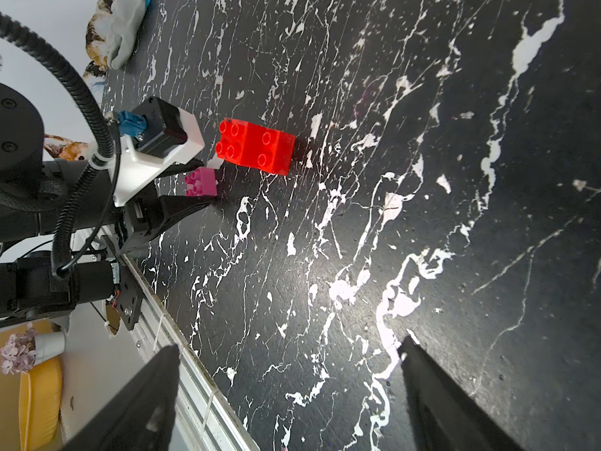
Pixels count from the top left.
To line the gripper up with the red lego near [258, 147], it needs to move 2.9 cm to the left.
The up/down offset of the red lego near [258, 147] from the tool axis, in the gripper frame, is 1.8 cm up.
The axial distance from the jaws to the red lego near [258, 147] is 15.9 cm.
